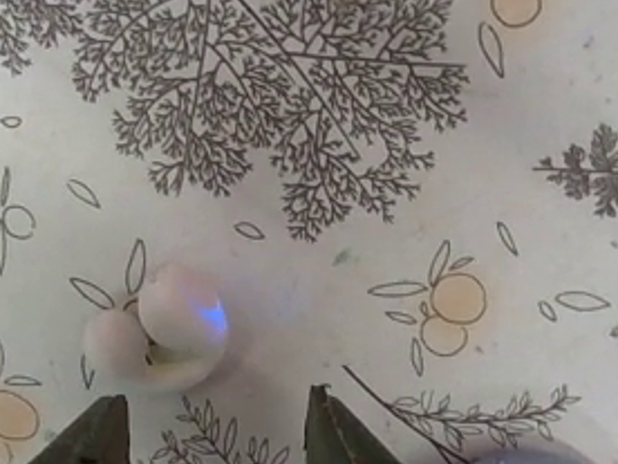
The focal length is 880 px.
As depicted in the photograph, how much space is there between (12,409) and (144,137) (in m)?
0.064

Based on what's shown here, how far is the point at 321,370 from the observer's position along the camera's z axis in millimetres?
171

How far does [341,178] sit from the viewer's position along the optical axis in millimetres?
164

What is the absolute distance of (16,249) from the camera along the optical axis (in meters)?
0.171

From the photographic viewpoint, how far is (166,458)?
0.177 meters

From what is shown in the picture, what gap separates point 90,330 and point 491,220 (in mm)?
79

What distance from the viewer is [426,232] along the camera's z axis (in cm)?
16.5

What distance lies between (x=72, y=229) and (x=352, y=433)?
0.250ft

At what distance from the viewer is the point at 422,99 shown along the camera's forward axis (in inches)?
6.33

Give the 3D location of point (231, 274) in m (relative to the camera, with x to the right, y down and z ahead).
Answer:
(-0.015, 0.008, 0.169)

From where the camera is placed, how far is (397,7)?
0.158 metres

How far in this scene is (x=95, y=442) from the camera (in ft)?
0.374

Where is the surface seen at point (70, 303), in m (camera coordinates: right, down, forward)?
(-0.048, 0.014, 0.172)

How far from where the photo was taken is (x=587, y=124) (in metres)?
0.160

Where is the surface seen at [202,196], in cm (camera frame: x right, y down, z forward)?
(-2.0, -0.7, 16.6)

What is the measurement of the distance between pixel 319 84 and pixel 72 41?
46mm

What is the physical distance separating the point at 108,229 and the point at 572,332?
0.089 metres

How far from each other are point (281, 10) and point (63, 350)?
79 millimetres
